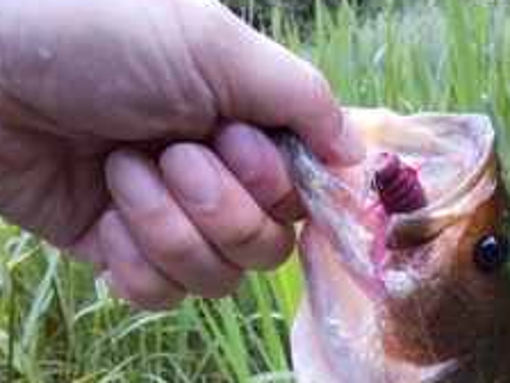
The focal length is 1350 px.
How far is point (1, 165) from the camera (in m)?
0.597
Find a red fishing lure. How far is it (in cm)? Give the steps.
Location: (390, 199)
Edges: (372, 292), (399, 158)
Apparent size = sqrt((399 - 372)^2 + (292 - 158)^2) = 137 px
Physical size: about 4.8 cm
Distance = focal length * physical size / apparent size = 1350 * 4.8 / 137 = 47.3 cm
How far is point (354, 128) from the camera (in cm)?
54.0
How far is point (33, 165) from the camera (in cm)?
59.8
